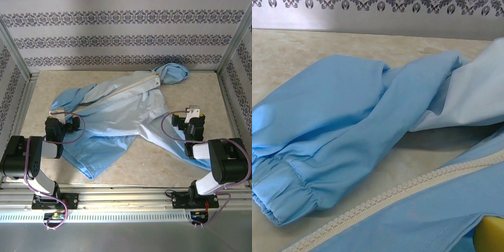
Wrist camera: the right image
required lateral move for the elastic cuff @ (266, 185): left
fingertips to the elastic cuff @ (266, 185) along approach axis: 5.4 cm
